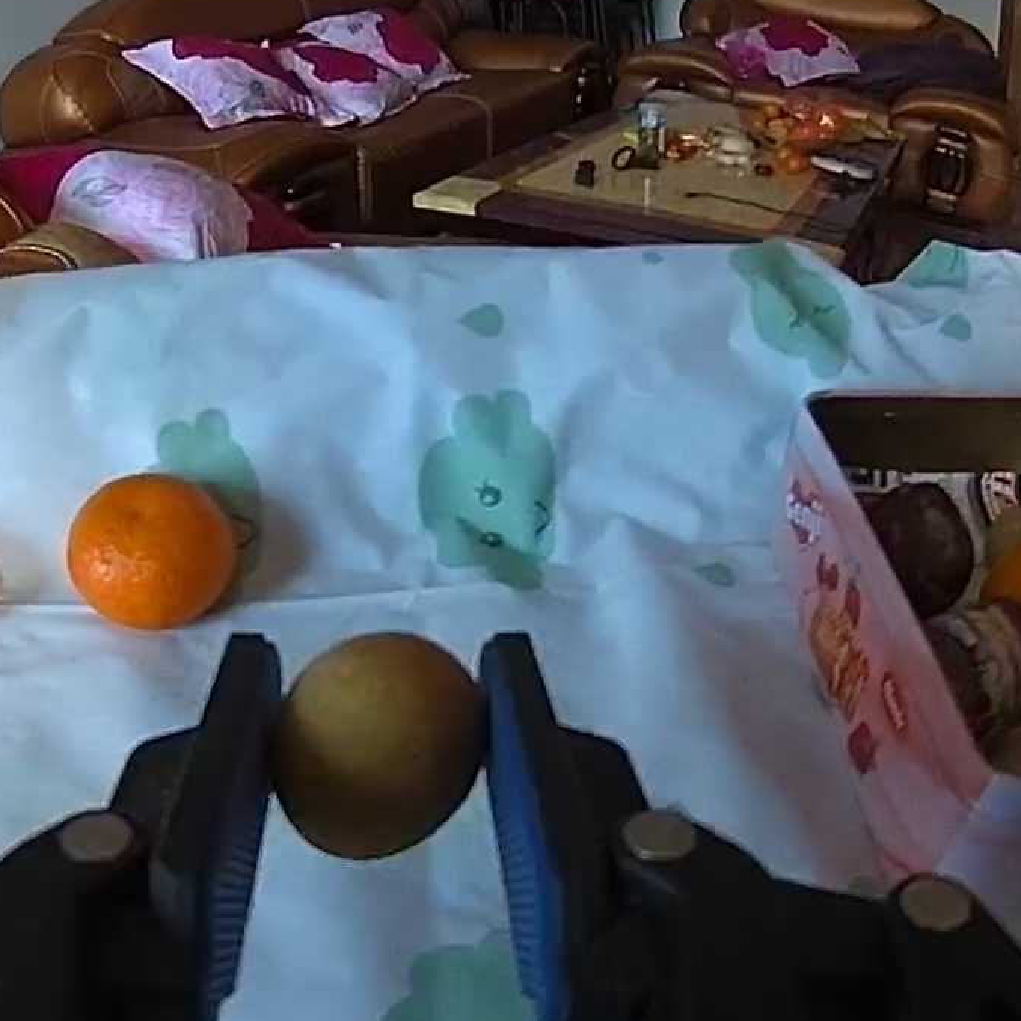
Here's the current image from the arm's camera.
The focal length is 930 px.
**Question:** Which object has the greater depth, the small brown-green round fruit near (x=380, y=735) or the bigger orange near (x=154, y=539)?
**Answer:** The bigger orange is the more distant one.

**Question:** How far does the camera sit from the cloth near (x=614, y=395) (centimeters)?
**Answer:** Its depth is about 28.1 cm.

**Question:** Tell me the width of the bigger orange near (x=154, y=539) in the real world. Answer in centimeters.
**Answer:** Something like 4.8 cm.

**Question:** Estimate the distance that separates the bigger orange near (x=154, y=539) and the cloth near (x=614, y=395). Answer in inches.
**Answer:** About 5.7 in apart.

